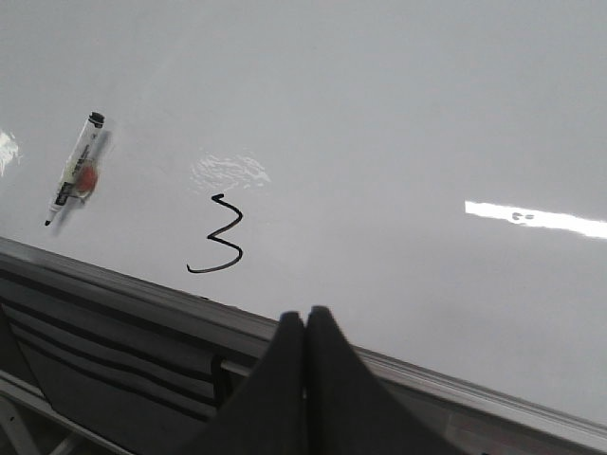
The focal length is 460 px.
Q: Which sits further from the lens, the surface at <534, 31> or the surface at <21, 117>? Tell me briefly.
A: I'd go with the surface at <21, 117>.
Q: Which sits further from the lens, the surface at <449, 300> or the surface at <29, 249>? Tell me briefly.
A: I'd go with the surface at <29, 249>.
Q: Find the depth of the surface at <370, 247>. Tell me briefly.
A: That's 14.9 inches.
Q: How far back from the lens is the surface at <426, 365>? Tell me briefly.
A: Depth: 14.1 inches.
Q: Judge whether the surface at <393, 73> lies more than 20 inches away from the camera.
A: No.
